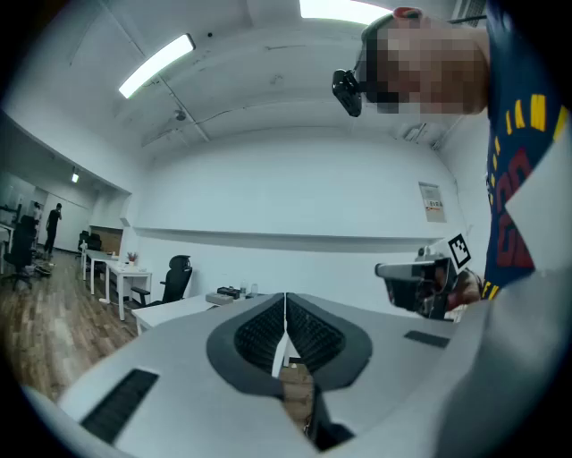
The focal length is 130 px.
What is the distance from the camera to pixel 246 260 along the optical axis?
1.489 m

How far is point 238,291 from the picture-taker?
1.365 m

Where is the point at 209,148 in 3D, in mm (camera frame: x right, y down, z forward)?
(-1259, -1284, 1865)

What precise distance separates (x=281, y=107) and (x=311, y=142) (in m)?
0.630

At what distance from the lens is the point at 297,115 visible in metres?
1.542

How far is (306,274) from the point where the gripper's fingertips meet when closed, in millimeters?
1332

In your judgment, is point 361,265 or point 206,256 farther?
point 206,256

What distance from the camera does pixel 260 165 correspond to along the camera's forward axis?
161.9 cm

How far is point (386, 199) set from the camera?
128.6cm

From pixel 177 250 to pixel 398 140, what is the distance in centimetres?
363.2

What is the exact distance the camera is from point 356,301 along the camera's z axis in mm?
1191

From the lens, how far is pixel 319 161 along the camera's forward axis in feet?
4.978

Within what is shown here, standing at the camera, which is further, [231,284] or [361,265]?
[231,284]

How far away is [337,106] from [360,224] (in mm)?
1527

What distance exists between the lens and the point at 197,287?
4.894ft

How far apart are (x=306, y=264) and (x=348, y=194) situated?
874 millimetres

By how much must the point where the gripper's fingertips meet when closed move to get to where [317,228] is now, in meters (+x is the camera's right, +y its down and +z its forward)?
(0.304, -0.039, 1.214)

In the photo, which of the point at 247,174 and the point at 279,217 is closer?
the point at 279,217

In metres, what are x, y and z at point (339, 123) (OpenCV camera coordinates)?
(0.744, -1.459, 1.566)

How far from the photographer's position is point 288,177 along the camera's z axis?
1520 millimetres

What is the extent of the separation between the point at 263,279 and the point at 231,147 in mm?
1920

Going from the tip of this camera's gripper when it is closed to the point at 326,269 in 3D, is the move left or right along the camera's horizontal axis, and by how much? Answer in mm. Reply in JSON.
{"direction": "right", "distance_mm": 407}

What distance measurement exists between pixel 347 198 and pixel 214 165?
186.0 centimetres

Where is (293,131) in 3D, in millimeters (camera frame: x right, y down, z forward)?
(102, -1354, 1689)

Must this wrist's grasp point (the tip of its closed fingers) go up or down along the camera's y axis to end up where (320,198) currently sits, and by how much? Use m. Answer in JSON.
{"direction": "up", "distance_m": 0.363}
